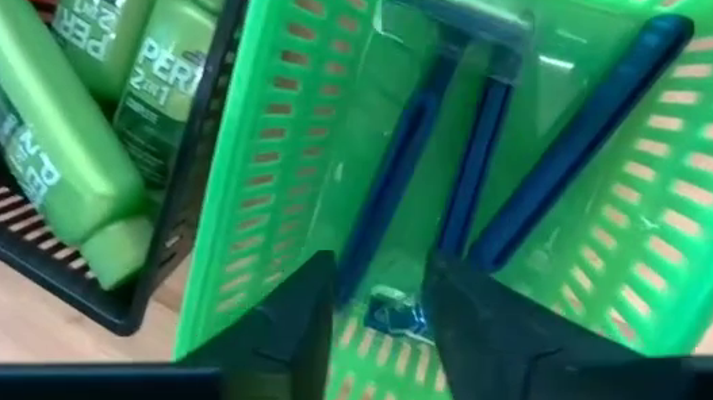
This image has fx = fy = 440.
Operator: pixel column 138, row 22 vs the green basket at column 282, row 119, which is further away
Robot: It would be pixel column 138, row 22.
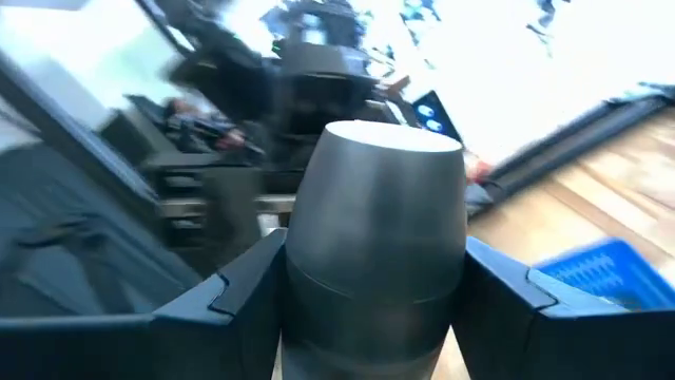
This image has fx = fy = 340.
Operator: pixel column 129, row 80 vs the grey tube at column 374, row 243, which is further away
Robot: It would be pixel column 129, row 80.
